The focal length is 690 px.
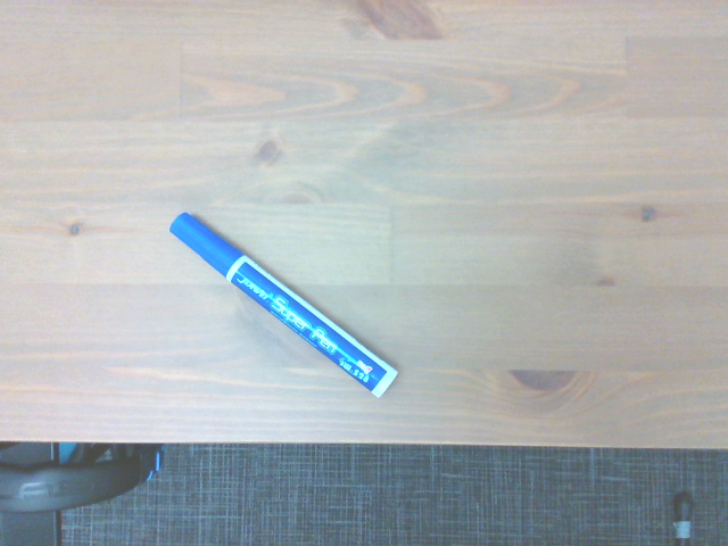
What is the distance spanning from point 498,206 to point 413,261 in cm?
5.6

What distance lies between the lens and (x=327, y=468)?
1039 mm

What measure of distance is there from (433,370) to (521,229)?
0.298 feet

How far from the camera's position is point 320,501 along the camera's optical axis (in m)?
1.035

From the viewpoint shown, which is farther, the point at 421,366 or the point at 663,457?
the point at 663,457

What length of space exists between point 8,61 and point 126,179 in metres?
0.096

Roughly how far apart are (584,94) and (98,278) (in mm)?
285

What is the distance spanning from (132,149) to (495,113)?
0.202 metres

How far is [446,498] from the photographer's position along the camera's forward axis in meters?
1.032

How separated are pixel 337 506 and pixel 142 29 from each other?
31.93 inches

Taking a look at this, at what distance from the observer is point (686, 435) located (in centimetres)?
37.0

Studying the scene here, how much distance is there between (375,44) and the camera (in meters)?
0.385

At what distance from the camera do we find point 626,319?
37.4cm

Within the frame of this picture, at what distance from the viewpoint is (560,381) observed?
1.224 ft

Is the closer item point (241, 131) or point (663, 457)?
point (241, 131)

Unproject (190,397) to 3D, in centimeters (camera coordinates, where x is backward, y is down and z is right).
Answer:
(-37.8, 6.7, -9.4)

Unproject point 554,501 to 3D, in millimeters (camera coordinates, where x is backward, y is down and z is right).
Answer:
(-1031, 336, 283)

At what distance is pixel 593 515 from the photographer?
3.376ft

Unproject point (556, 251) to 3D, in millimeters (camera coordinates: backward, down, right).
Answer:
(-376, -12, 105)

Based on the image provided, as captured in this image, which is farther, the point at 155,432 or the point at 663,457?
the point at 663,457

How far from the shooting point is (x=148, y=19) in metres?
0.389
